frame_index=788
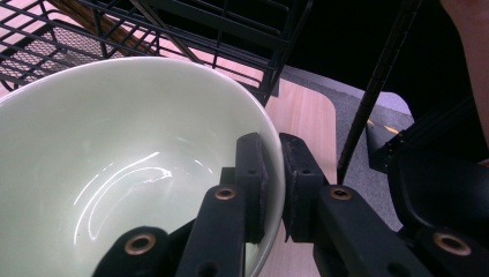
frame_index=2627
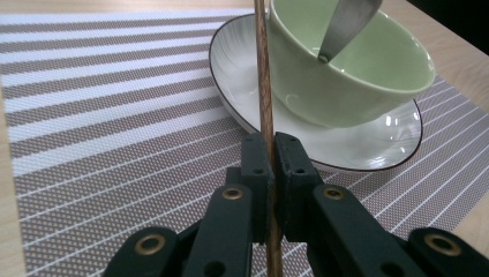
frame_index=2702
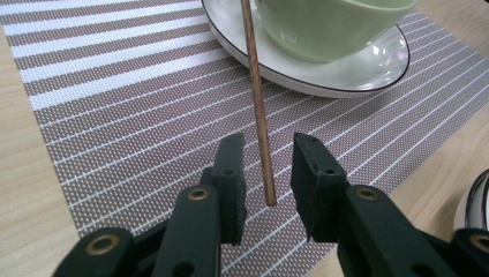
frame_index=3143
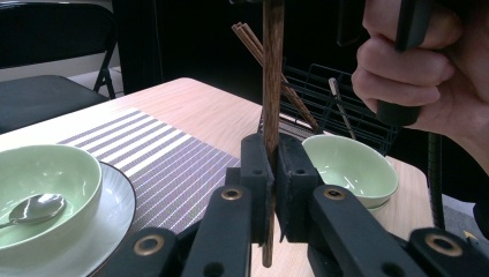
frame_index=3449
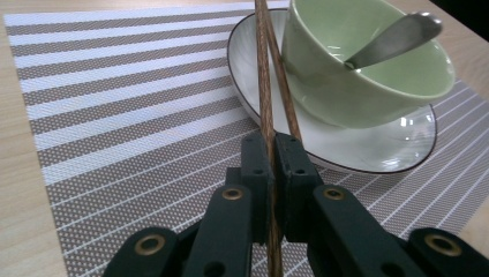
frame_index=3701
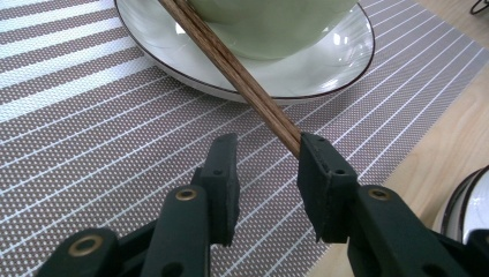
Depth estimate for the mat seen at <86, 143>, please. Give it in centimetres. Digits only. 13.1
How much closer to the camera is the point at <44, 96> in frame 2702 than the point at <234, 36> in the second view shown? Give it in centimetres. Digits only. 7.4
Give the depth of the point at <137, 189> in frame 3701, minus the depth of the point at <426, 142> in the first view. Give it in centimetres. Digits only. -90.7
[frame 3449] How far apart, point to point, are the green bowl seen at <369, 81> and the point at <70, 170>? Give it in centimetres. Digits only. 17.1
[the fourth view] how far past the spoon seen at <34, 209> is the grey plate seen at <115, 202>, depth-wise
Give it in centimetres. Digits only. 4.4
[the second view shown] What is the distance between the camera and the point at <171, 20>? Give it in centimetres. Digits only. 24.9
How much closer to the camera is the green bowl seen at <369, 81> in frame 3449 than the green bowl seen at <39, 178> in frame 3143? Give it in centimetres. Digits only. 13.1
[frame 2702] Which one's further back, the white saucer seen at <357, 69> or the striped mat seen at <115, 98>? white saucer
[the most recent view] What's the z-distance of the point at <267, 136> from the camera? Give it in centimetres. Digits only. 15.6
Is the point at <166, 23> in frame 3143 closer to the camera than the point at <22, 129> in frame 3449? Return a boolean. false
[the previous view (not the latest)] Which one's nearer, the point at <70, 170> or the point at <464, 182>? point at <70, 170>
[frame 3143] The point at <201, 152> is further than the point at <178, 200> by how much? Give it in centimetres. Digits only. 9.3
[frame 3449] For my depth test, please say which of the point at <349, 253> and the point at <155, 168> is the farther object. point at <155, 168>
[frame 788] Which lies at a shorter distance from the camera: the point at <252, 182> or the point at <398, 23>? point at <252, 182>
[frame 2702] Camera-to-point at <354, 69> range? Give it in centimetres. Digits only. 22.0
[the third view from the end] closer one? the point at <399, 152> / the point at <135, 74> point at <399, 152>
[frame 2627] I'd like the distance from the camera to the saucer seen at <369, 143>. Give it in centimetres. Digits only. 20.2
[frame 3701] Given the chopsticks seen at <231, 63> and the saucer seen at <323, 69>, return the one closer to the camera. chopsticks
